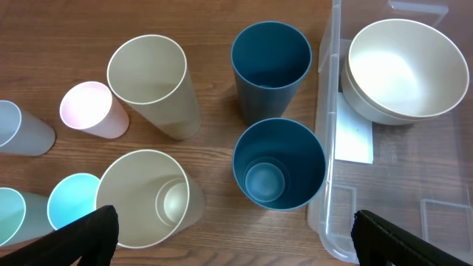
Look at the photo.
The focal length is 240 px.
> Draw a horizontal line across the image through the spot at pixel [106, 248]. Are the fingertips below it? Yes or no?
no
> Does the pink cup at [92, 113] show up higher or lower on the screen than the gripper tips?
higher
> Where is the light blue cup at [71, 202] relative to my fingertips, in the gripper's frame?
left 23.5 cm, then down 16.3 cm, then forward 18.8 cm
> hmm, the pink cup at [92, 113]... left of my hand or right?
left
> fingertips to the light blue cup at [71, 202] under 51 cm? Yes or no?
yes
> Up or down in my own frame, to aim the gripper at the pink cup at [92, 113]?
down
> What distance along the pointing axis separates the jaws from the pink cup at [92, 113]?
27.1 cm
